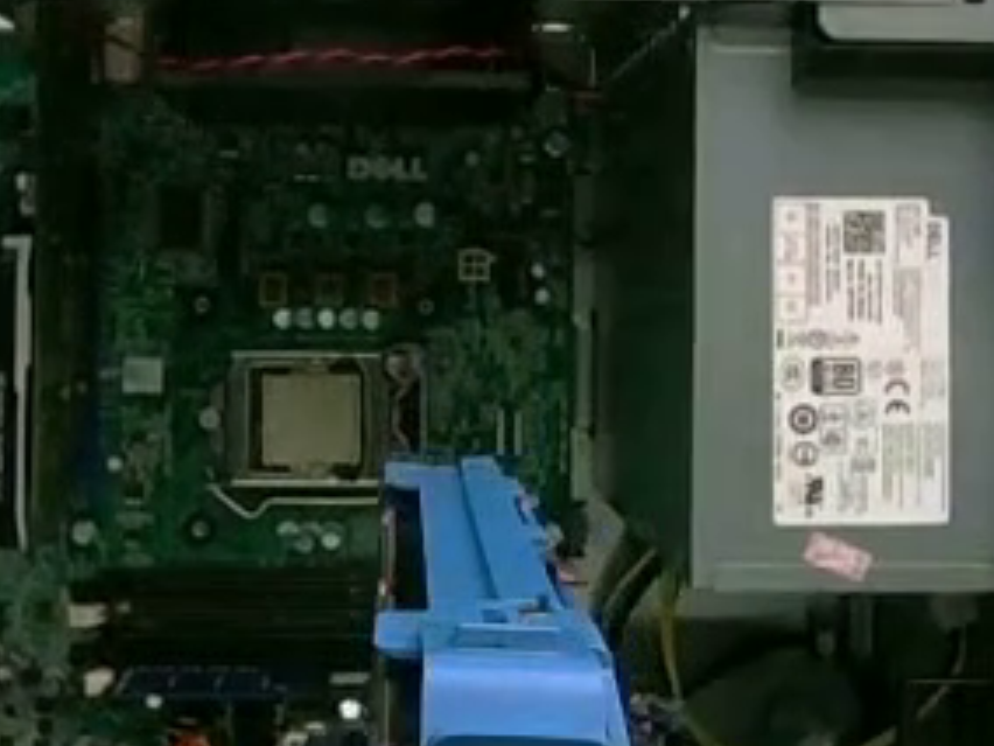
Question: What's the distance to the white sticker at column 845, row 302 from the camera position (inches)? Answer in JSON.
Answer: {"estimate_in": 13}

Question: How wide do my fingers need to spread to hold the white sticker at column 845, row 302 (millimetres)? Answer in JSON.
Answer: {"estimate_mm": 43}

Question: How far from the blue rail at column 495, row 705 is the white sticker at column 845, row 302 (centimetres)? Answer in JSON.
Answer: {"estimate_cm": 22}

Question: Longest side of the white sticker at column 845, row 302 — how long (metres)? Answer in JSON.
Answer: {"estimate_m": 0.08}

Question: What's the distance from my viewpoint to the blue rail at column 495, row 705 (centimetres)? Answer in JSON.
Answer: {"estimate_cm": 13}

